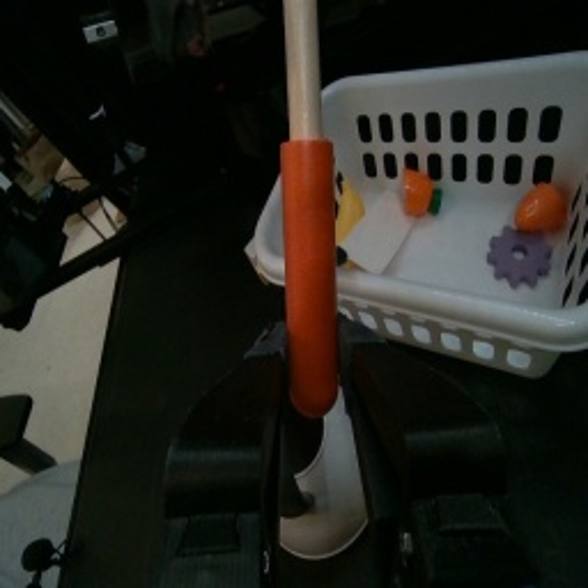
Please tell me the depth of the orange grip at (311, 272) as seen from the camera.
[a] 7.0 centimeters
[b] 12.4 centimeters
b
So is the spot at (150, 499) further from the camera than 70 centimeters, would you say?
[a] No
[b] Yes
a
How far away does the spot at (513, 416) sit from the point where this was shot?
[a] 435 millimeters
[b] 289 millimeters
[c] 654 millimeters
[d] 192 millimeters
b
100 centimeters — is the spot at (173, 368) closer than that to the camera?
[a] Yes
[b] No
a
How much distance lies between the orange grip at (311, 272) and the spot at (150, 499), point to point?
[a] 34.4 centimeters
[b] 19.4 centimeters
a
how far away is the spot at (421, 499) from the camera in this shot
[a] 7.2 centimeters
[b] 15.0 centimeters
a
